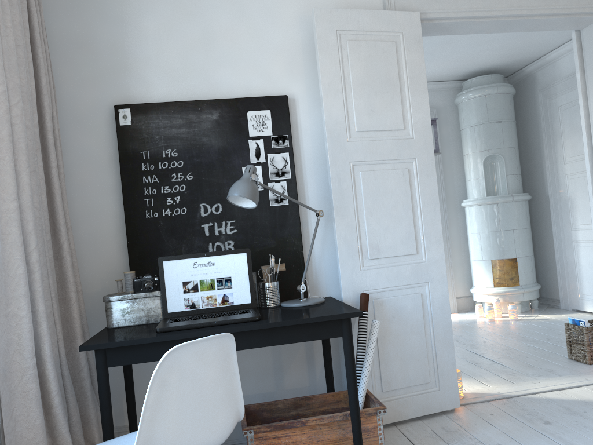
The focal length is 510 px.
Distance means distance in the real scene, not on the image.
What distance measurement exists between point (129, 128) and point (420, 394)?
219 centimetres

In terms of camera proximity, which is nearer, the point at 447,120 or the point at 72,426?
the point at 72,426

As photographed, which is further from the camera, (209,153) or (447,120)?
(447,120)

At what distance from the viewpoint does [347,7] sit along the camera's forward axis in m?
3.03

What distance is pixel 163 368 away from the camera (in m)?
1.53

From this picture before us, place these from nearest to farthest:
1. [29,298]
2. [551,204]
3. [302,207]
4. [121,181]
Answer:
[29,298] → [121,181] → [302,207] → [551,204]

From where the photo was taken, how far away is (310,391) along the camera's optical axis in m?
2.94

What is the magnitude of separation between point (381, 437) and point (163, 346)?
42.8 inches

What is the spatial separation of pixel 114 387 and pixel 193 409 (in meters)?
1.39

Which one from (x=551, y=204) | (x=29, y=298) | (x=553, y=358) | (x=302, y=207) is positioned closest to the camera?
(x=29, y=298)

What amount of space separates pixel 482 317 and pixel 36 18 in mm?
5070

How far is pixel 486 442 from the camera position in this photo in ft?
8.30

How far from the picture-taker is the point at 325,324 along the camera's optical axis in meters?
2.23

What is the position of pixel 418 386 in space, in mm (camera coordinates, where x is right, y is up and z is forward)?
(694, -881, 2923)

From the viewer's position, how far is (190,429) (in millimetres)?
1594

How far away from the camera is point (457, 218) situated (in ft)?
20.7

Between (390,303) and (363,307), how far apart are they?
219 mm

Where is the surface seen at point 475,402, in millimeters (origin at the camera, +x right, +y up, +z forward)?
(1081, -1028, 3097)

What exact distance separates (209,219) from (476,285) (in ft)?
13.7

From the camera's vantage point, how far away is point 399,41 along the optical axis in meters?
2.98

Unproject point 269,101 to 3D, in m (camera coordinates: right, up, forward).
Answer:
(-0.15, 0.73, 2.89)

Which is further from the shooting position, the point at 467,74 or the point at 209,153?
the point at 467,74

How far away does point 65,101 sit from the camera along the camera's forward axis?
2783mm
